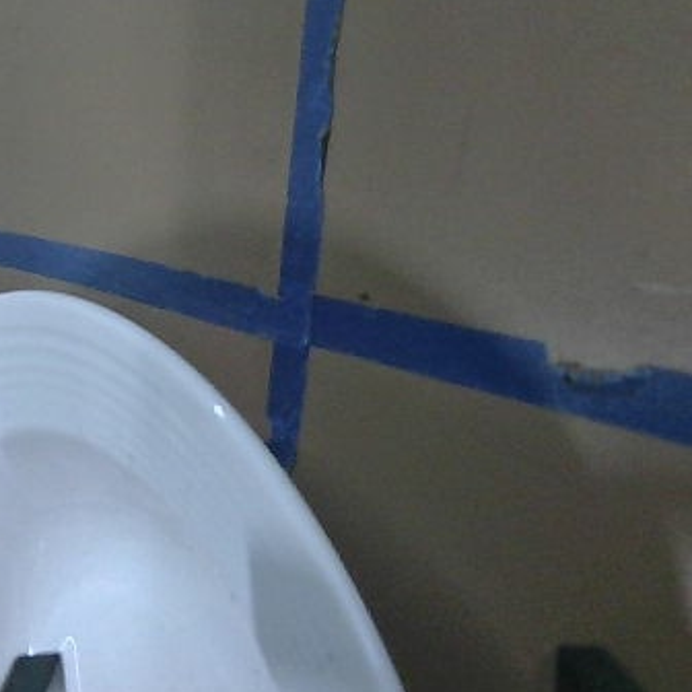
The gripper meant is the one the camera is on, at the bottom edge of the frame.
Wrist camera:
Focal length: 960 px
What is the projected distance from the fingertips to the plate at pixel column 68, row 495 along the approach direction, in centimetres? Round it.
6 centimetres.

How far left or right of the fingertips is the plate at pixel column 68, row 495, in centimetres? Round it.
Left by 5 centimetres.

